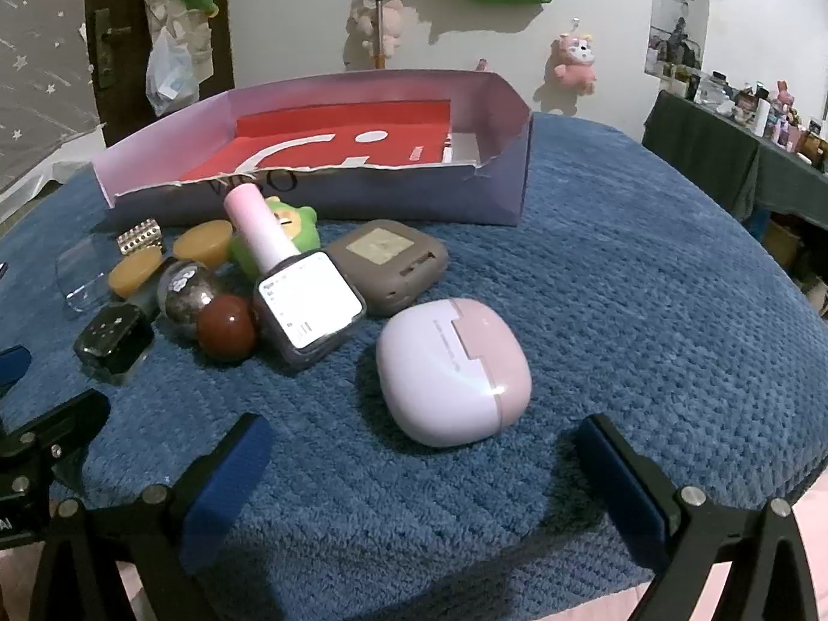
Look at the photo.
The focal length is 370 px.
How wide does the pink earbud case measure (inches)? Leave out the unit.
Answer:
1.8
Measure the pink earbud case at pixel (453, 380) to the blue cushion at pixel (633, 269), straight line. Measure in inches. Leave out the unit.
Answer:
5.5
